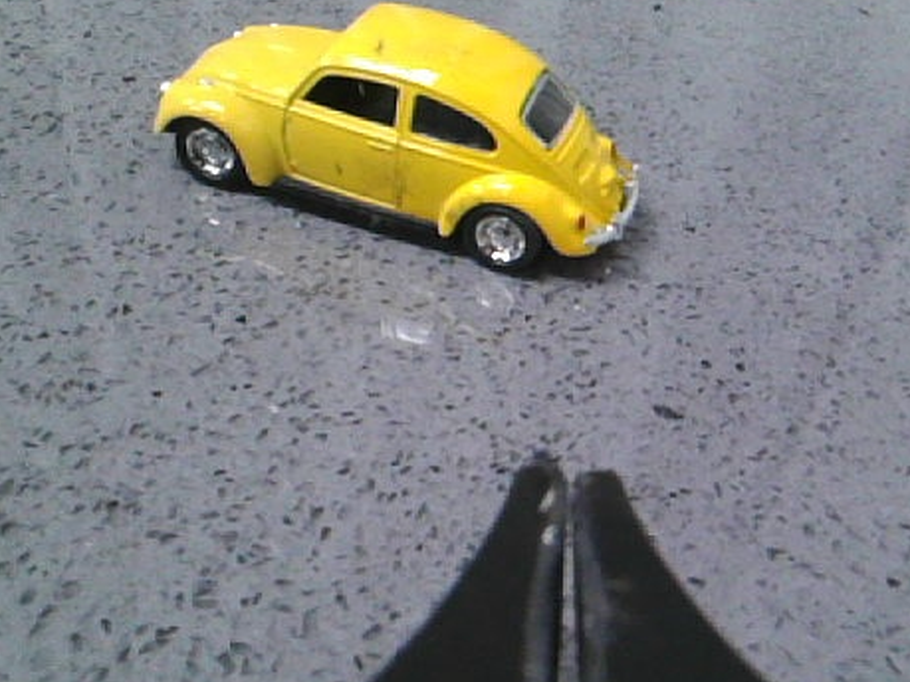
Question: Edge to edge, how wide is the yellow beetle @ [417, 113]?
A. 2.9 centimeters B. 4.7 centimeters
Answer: B. 4.7 centimeters

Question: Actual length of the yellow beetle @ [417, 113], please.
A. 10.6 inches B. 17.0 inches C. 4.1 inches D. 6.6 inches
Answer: C. 4.1 inches

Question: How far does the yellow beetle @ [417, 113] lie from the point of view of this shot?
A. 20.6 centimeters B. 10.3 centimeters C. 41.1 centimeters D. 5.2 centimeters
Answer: A. 20.6 centimeters

